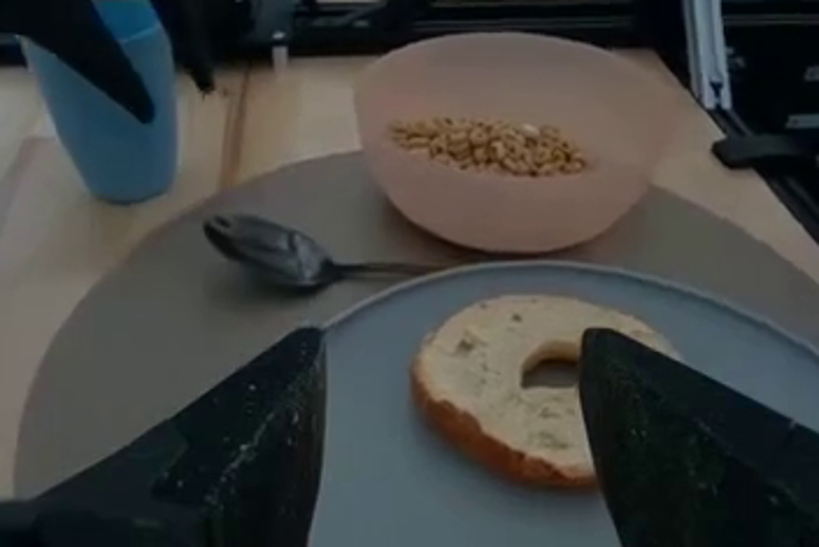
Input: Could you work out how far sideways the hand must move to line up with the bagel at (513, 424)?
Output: Right: 3.3 cm
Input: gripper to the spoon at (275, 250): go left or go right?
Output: Left
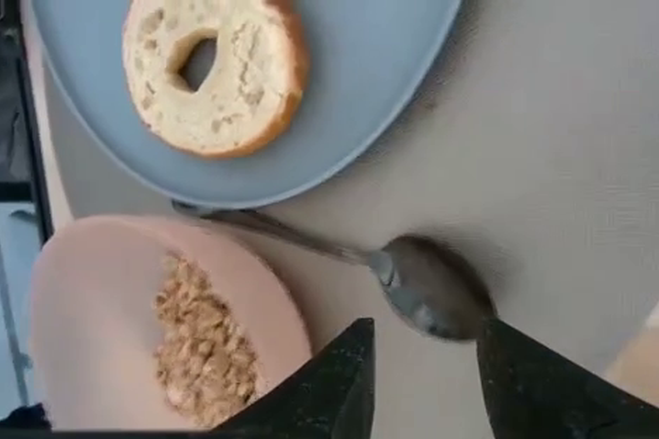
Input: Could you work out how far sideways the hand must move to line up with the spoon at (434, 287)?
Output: Right: 0.9 cm
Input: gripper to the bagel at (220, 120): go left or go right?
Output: Left
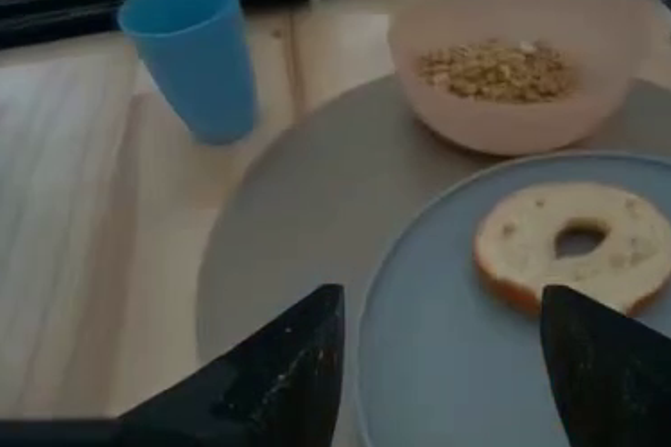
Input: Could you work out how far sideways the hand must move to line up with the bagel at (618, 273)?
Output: Right: 10.4 cm
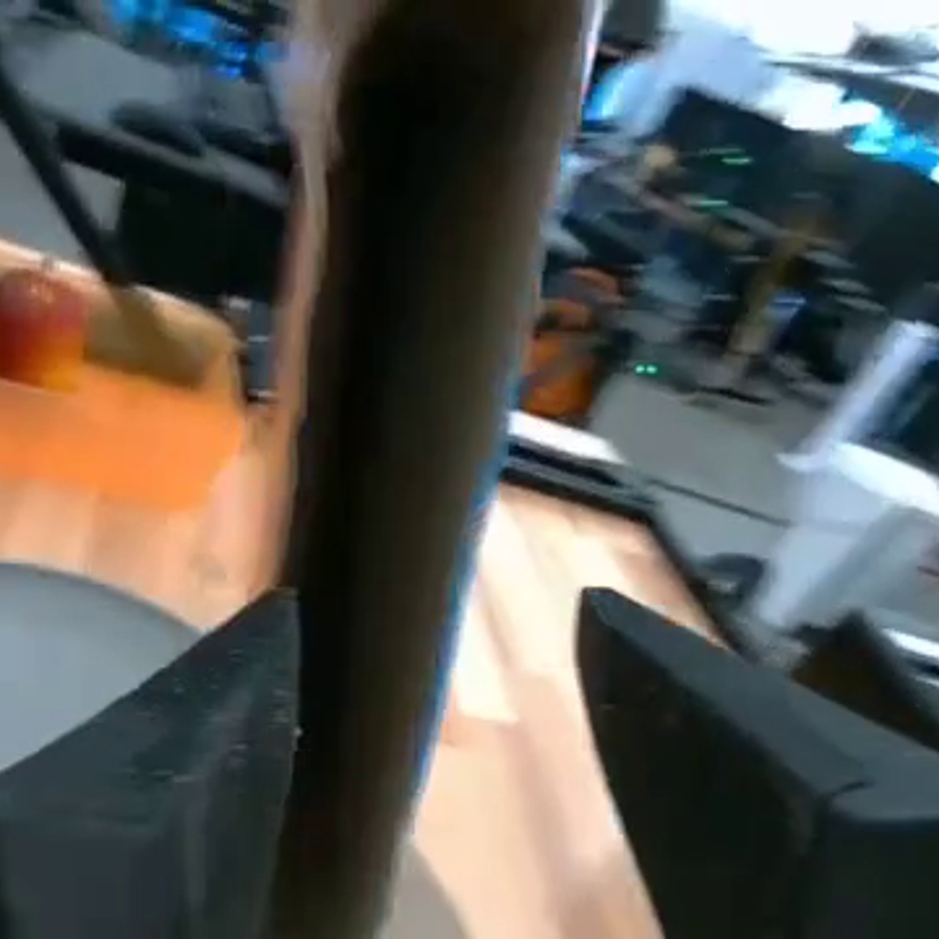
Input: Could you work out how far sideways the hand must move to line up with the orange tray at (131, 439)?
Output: Left: 15.6 cm
